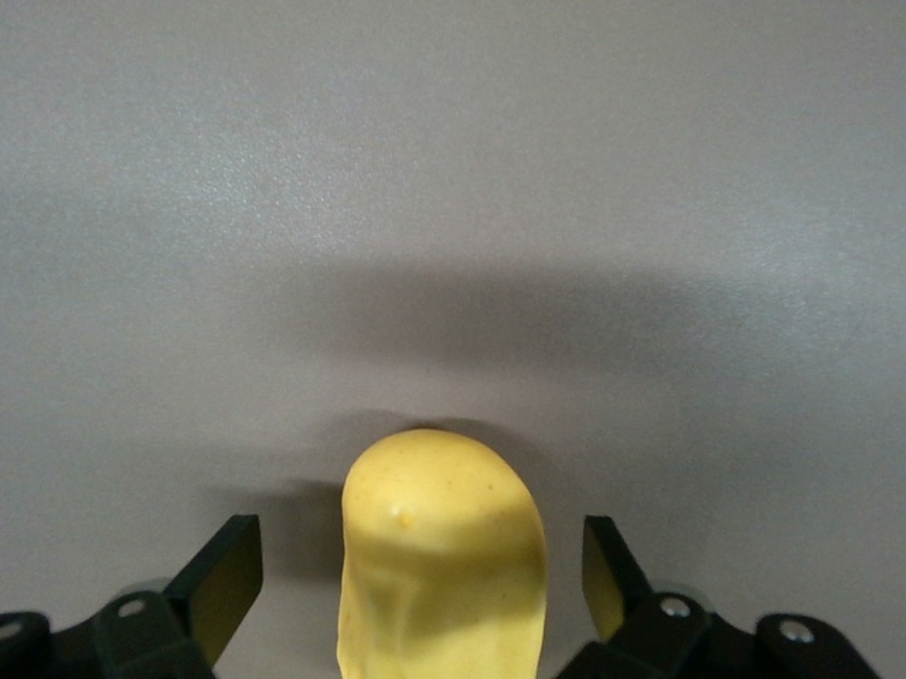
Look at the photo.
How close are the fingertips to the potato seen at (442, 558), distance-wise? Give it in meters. 0.039 m
